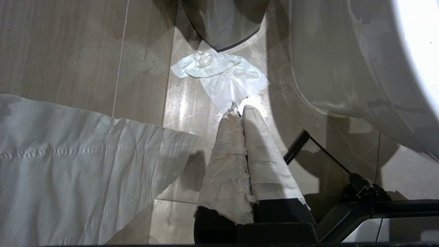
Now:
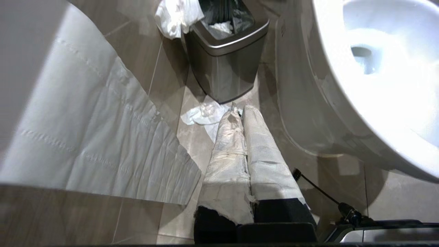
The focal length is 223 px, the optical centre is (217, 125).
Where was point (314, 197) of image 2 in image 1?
[321, 161]
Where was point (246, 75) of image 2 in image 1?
[253, 13]
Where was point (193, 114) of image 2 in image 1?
[186, 64]
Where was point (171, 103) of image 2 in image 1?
[159, 50]
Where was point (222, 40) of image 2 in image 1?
out of view
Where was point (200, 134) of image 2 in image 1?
[195, 89]
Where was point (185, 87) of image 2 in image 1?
[174, 29]
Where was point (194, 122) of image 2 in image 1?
[187, 74]
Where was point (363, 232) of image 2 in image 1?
[381, 220]
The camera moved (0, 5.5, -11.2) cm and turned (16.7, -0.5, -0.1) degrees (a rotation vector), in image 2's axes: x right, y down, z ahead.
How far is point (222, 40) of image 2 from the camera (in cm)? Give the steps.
Same point in image 1: out of view, so can't triangulate
Depth by eye ≈ 51.2 cm
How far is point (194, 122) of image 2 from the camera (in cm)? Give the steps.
Same point in image 1: (187, 74)
Lens distortion: small
Corrected for the turn = (187, 74) rotated by (-16.7, 0.5, 0.1) degrees = (190, 140)
Shift in y = 140 - 122 = 18 px
Pixels from centre = 140 - 125 = 15 px
Depth = (focal length · move down - pixels from centre · move ahead) / shift = (223 · 5.5 - 15 · (-11.2)) / 18 = (1226.5 - (-168)) / 18 = 1394.5 / 18 = 77.5 cm
